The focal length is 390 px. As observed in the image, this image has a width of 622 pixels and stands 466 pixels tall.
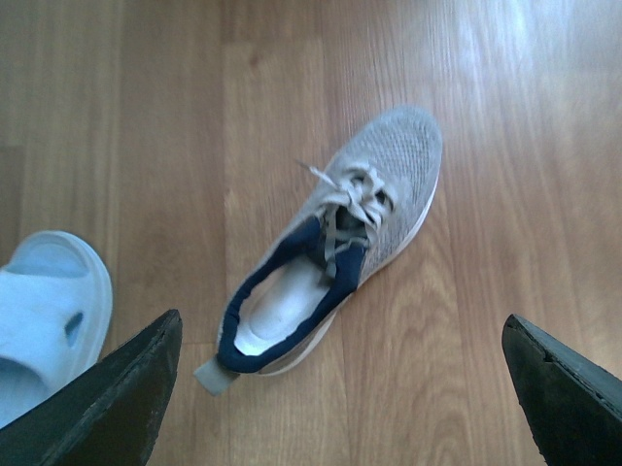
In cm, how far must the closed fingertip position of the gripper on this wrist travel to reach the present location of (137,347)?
4.8

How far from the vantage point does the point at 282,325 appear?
286mm

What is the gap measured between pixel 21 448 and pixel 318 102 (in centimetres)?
36.1

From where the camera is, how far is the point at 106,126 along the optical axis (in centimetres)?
38.4

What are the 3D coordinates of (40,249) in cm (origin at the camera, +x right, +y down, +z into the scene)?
(-25.1, 1.1, 35.6)

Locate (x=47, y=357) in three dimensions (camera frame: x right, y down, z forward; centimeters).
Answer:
(-21.3, 9.7, 31.0)

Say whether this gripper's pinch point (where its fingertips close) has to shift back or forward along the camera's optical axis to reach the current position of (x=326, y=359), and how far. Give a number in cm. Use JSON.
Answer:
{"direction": "forward", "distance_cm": 23.5}

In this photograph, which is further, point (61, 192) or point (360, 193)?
point (61, 192)

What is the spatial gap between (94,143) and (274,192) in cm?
18.9

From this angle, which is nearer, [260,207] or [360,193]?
[360,193]

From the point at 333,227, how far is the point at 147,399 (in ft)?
0.674

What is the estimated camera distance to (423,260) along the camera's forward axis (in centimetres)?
34.6

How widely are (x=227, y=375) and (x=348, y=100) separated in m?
0.269

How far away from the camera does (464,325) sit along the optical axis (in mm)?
334

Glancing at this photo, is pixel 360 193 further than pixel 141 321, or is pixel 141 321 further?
pixel 141 321

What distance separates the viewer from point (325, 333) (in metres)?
0.338

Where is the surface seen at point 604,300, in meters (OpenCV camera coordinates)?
(0.254, 0.054, 0.332)

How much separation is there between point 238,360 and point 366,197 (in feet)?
0.461

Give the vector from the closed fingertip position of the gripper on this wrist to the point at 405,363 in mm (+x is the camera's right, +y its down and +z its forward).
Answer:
(73, 86, 231)

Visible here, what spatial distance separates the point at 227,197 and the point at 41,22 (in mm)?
285

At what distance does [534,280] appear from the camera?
337mm

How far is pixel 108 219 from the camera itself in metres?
0.368

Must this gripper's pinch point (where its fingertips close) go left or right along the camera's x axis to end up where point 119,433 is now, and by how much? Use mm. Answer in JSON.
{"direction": "left", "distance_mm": 44}

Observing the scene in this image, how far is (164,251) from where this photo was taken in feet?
1.188

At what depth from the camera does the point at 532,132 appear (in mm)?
359
